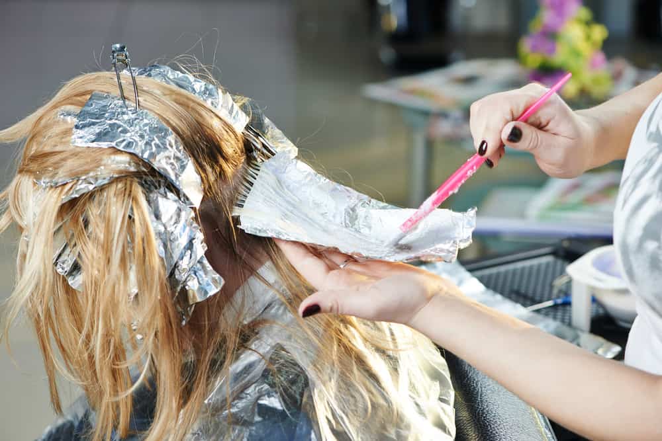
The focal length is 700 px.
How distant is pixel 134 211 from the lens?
0.75 meters

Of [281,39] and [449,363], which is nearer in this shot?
[449,363]

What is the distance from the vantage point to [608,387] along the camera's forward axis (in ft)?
2.08

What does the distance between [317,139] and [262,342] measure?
304 cm

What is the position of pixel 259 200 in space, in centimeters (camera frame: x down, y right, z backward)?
(-2, -8, -83)

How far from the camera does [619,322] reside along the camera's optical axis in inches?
41.9

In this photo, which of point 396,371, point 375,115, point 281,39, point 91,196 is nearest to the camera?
point 91,196

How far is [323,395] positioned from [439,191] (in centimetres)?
29

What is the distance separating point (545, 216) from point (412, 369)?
105 centimetres

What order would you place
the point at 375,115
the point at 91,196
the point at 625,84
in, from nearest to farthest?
the point at 91,196, the point at 625,84, the point at 375,115

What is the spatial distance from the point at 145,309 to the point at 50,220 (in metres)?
0.14

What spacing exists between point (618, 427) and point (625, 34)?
6169mm

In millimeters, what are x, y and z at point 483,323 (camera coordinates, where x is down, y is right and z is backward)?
(102, 151, -692)

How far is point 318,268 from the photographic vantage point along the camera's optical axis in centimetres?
78

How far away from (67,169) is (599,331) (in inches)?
31.2

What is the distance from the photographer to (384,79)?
503 cm

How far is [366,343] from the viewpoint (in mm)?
933

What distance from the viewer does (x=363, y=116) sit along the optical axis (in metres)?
4.33

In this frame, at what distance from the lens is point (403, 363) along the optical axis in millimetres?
933

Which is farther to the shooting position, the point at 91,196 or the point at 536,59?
the point at 536,59

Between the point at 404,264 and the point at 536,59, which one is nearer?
the point at 404,264

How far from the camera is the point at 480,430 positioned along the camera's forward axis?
844 mm

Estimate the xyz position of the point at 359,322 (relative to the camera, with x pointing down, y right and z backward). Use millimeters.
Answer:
(138, 39, -939)
